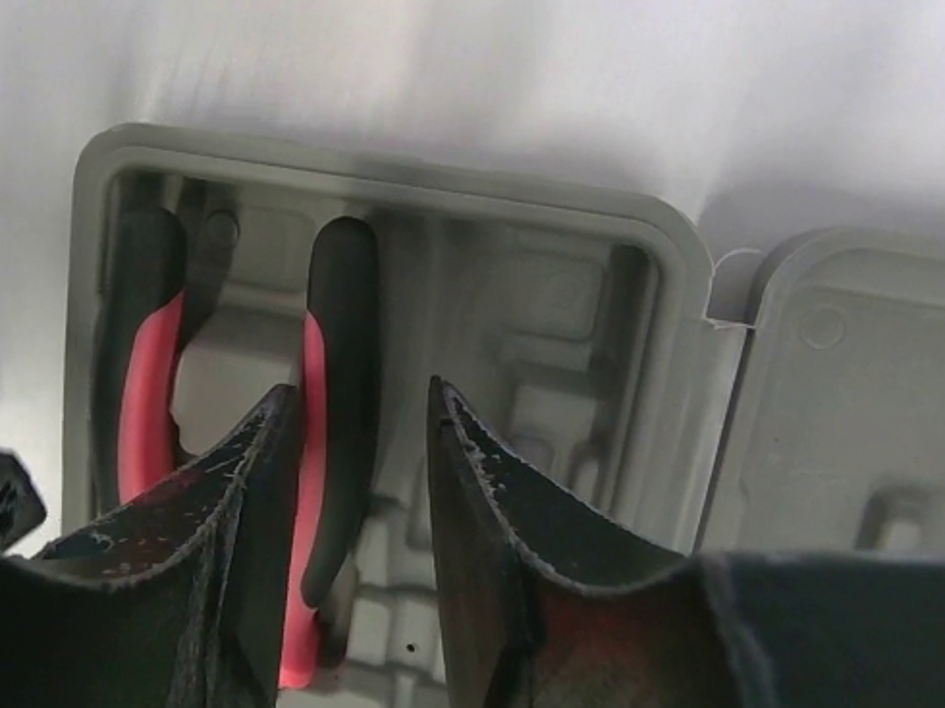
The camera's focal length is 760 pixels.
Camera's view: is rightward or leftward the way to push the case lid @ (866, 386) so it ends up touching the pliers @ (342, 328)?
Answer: leftward
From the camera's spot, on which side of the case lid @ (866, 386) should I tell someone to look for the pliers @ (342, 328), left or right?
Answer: left
